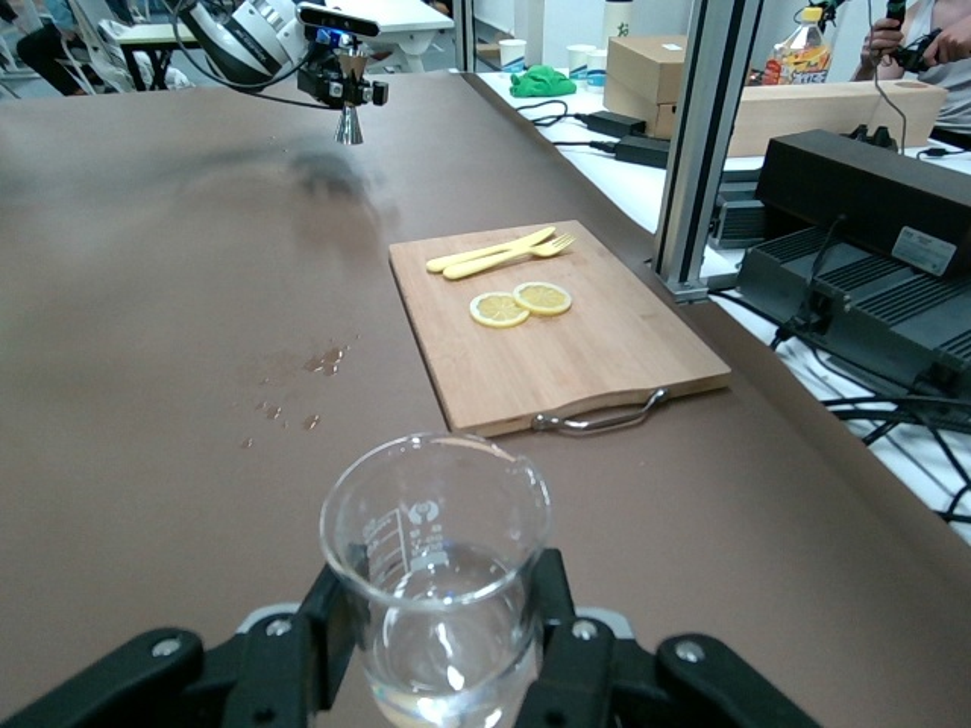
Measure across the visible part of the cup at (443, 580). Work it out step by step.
Actual span ≈ 4.2 cm
Edge pixels: (342, 580), (530, 580)
Span in pixels = 530 − 342 = 188 px
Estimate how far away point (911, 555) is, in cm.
36.0
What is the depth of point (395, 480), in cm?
16.1
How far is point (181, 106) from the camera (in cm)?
130.9
